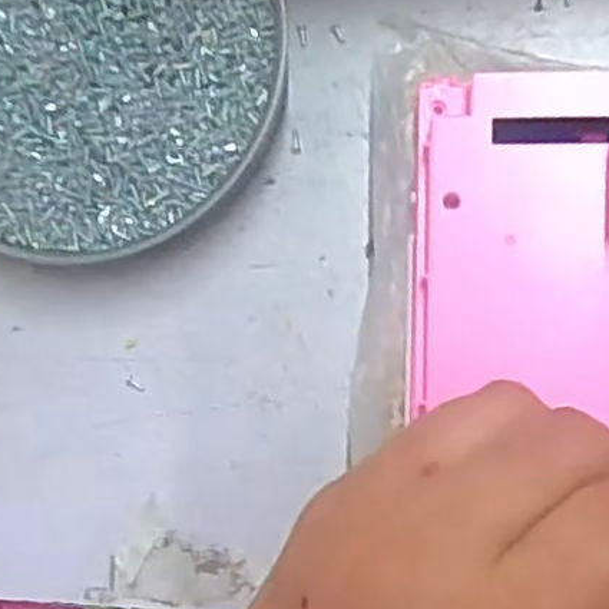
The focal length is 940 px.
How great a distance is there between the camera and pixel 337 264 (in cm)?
31.8

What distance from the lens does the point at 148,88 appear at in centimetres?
32.1

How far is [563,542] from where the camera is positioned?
0.508ft

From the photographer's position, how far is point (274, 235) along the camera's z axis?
0.322m

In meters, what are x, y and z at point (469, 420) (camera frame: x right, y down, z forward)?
(0.034, 0.024, 0.190)

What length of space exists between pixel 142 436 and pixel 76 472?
0.085ft

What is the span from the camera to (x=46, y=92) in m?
0.326

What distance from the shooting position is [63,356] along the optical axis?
0.330 metres

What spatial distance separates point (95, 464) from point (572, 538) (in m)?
0.204

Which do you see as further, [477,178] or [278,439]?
[278,439]

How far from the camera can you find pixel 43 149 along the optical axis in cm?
32.2

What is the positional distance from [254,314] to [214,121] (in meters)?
0.064

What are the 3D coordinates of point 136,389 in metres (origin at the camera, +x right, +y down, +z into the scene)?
(-0.057, 0.029, 0.325)

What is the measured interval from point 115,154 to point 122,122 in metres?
0.011

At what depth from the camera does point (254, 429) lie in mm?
315

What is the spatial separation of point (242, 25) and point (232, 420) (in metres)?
0.128

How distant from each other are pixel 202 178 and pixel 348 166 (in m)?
0.048

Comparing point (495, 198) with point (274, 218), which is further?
point (274, 218)

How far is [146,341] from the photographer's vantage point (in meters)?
0.327

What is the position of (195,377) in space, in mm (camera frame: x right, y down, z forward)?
(-36, 25, 321)

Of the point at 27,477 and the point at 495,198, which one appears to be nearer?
the point at 495,198
